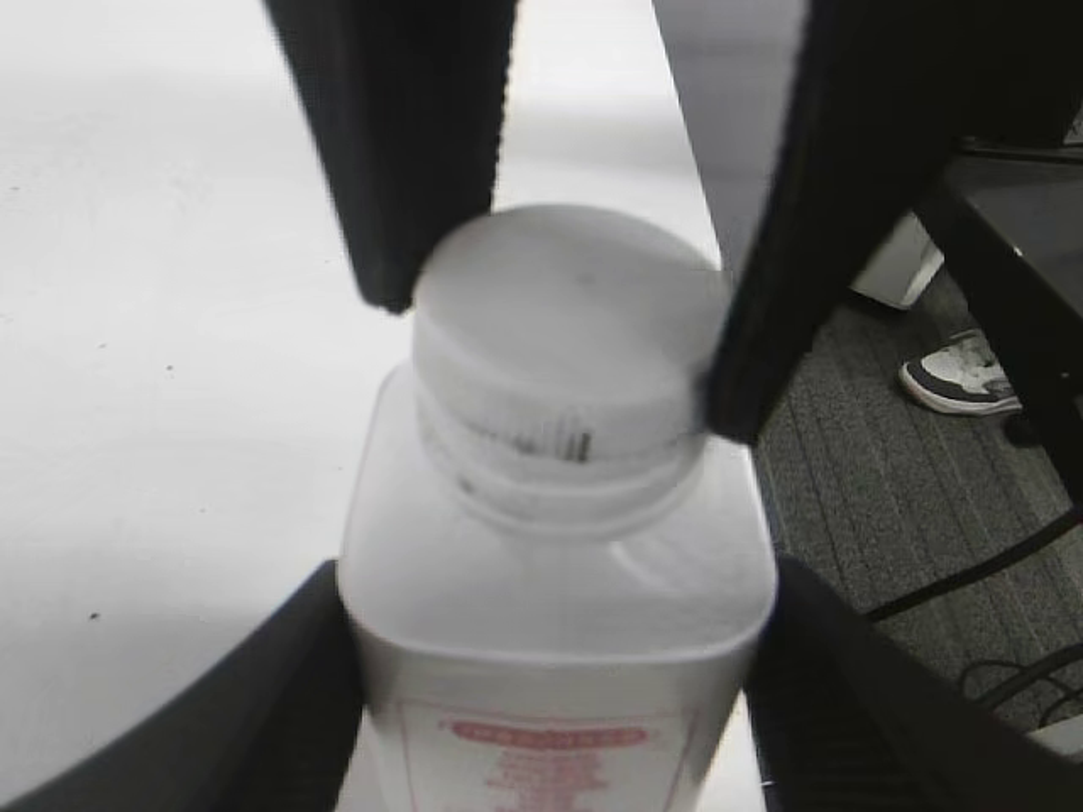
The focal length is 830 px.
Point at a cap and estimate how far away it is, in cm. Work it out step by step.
Pixel: (569, 322)
Endpoints: (417, 304), (710, 359)
Span in pixels = sqrt((710 - 417)^2 + (359 - 304)^2) = 298 px
Physical span: about 3.4 cm
Distance from the camera = focal length * physical span / span in pixels = 830 * 3.4 / 298 = 9.5 cm
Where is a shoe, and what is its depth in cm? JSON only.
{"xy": [963, 376], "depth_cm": 121.5}
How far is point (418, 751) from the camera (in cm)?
11.6
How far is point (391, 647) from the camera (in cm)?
10.0
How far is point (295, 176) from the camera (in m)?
0.331
